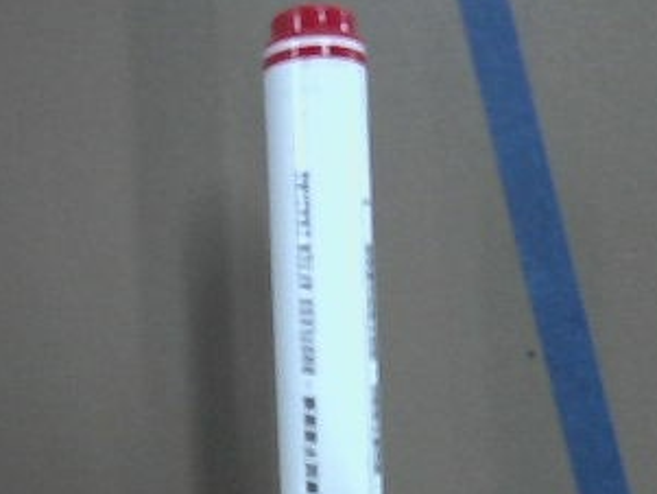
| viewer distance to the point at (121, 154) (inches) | 6.9 |
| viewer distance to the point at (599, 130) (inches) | 7.5 |
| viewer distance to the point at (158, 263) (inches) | 6.9 |
